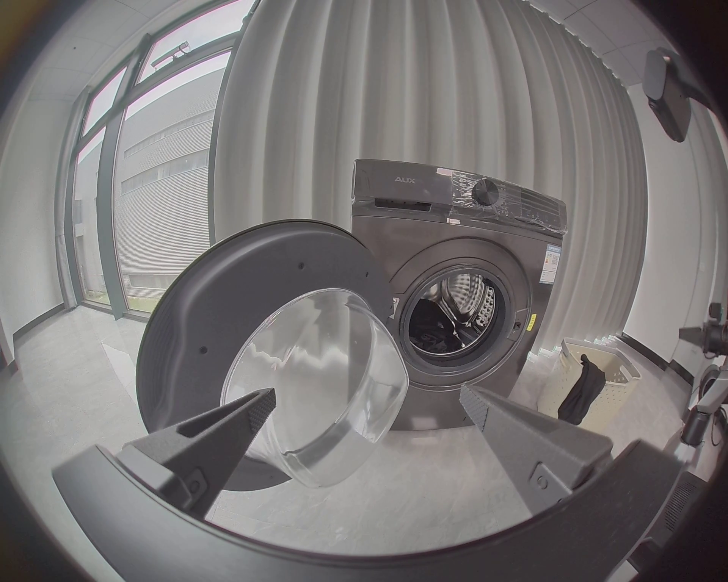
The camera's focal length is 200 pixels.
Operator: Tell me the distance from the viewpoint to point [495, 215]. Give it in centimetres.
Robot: It's 37.8 centimetres away.
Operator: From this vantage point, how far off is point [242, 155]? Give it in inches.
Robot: It's 25.8 inches away.
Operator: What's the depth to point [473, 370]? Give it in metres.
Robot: Point [473, 370] sits about 0.535 metres away.
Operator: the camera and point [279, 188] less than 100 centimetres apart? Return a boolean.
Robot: true
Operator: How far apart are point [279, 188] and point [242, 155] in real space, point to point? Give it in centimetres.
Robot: Somewhere around 24.0 centimetres.
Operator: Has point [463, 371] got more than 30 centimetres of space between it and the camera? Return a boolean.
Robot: true
